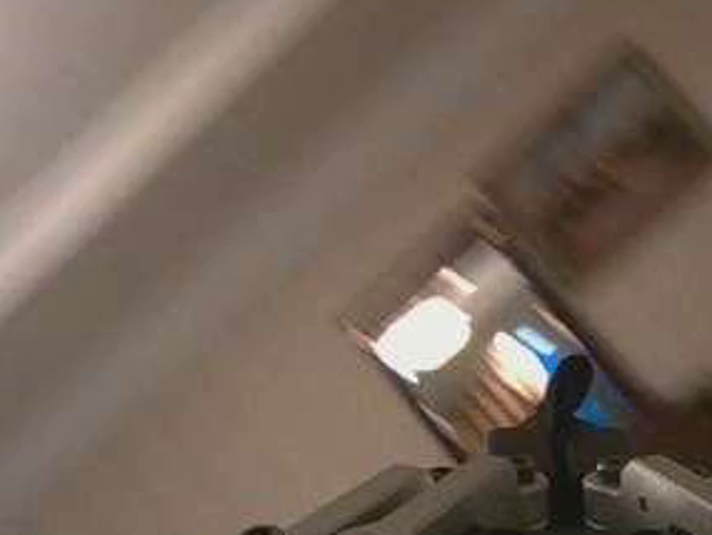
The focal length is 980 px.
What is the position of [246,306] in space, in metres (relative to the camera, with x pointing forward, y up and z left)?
(4.012, -0.150, 0.420)

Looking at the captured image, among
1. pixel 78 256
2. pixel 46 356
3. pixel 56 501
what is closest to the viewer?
pixel 78 256

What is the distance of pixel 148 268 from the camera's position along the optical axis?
12.220 ft

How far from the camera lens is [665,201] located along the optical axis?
3465mm

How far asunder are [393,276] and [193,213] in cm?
77.7

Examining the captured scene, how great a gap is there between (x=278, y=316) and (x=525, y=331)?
3.255ft

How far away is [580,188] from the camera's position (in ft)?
11.733

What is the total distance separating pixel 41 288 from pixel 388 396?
128.6 centimetres

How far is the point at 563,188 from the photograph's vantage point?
3.599 meters

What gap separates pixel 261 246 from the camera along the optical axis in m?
3.956

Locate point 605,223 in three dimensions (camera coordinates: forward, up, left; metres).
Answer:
(3.539, 0.161, -0.925)

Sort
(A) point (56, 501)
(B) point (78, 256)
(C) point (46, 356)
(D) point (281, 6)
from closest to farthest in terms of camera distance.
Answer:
(D) point (281, 6)
(B) point (78, 256)
(C) point (46, 356)
(A) point (56, 501)

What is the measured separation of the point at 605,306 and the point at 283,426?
1339 millimetres

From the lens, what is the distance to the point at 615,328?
3.511 meters

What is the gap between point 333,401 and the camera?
152.18 inches

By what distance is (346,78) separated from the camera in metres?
3.498

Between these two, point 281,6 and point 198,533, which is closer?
point 281,6

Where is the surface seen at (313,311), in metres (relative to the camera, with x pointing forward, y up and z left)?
(3.913, -0.168, 0.153)

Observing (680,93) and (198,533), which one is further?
(198,533)

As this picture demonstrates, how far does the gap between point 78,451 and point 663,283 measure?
8.044 feet

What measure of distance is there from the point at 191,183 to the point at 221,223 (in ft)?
1.329

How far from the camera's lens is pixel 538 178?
11.927 ft

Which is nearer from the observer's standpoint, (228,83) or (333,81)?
(228,83)
